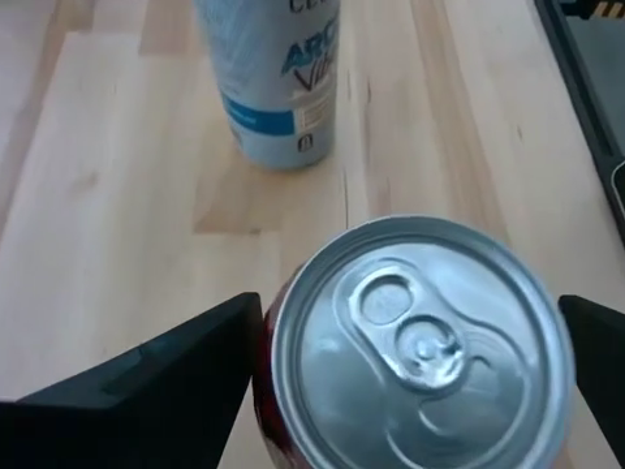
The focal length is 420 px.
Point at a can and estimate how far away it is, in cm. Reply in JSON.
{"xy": [271, 37], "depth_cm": 15.4}
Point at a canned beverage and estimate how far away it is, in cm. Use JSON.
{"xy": [413, 377], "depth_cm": 7.5}
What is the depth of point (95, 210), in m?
0.211
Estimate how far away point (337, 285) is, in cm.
8.2
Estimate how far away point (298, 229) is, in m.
0.218
